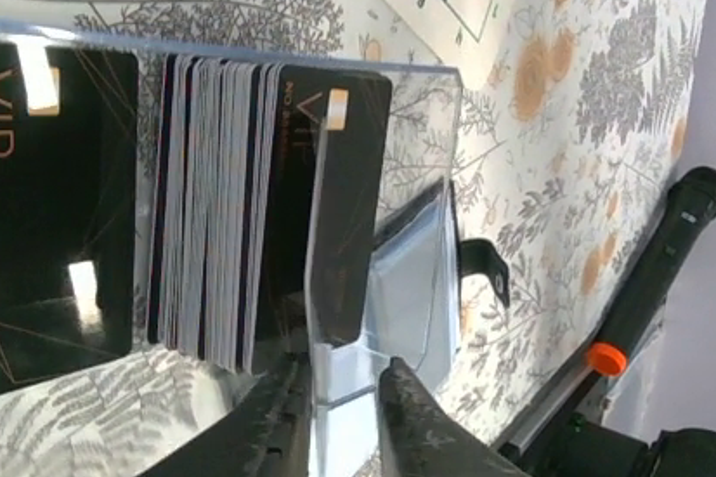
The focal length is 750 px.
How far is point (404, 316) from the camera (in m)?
0.335
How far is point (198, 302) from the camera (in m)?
0.211
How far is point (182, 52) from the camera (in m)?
0.212
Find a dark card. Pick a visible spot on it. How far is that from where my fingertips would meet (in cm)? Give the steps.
Where the fingertips would meet: at (341, 371), depth ≈ 14.9 cm
Dark card: at (33, 104), depth ≈ 17.4 cm
Forward = object depth − fingertip depth = 17.4 − 14.9 = 2.5 cm
Right of the fingertips ≈ -7.3 cm
Down from the fingertips ≈ -5.9 cm
Total distance = √(forward² + right² + down²) = √(2.5² + (-7.3)² + (-5.9)²) = 9.7 cm
